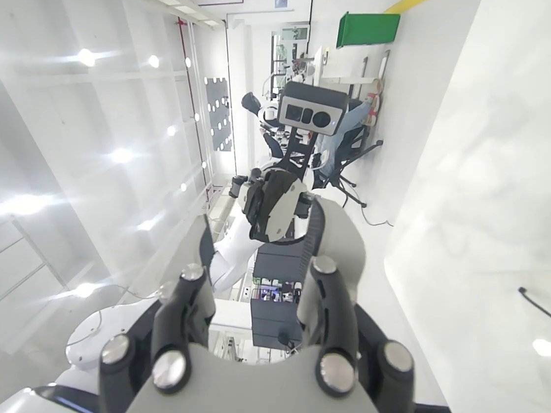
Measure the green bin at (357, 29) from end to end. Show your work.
Actual size ≈ 48.5 cm
Endpoints: (338, 30), (396, 31)
Size in the image = √((396 - 338)² + (31 - 30)²) = 58 px
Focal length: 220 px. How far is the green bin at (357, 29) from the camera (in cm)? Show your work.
Depth = focal length · actual size / size in the image = 220 · 48.5 / 58 = 184.0 cm
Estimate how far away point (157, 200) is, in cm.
507.5
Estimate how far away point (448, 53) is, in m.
1.285
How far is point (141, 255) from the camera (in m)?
4.824
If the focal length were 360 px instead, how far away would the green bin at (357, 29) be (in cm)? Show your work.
Depth = focal length · actual size / size in the image = 360 · 48.5 / 58 = 301.0 cm
